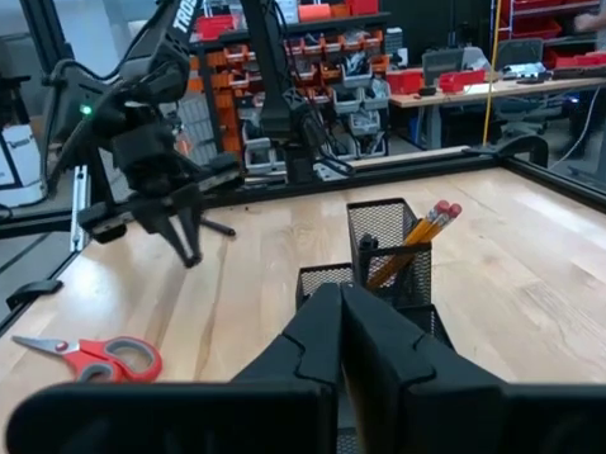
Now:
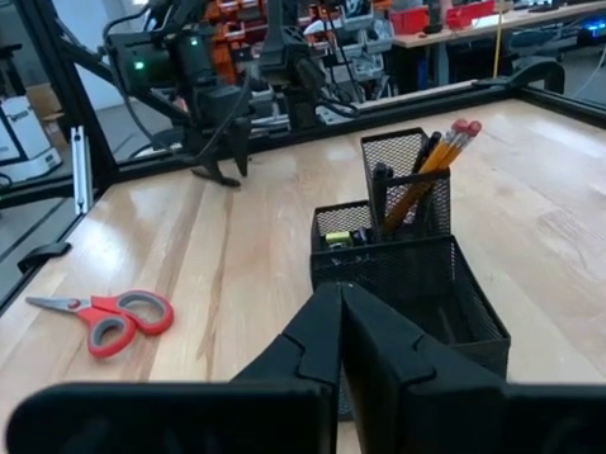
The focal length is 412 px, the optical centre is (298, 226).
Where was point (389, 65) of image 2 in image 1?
[385, 121]
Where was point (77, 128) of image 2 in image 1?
[82, 167]
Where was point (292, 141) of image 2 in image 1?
[288, 193]
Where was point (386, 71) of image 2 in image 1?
[381, 127]
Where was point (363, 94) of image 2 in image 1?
[358, 147]
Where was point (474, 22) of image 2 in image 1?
[466, 88]
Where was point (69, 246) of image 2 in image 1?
[60, 285]
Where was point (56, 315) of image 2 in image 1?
[42, 356]
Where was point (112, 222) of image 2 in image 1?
[105, 262]
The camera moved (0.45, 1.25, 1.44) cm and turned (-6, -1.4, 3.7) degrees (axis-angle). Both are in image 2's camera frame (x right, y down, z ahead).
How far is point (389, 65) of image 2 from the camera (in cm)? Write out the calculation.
In image 1: (385, 121)
Lens distortion: small
With the camera's turn undone = (385, 121) rotated by (6, 1.4, -3.7) degrees = (390, 67)
Disparity in y = 67 - 65 = 2 px, too small to triangulate
Depth ≈ 207.4 cm
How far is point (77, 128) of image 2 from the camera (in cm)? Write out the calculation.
In image 1: (82, 167)
Lens distortion: small
With the camera's turn undone = (82, 167) rotated by (6, 1.4, -3.7) degrees = (86, 137)
Disparity in x = 86 - 77 = 9 px, too small to triangulate
Depth ≈ 63.9 cm
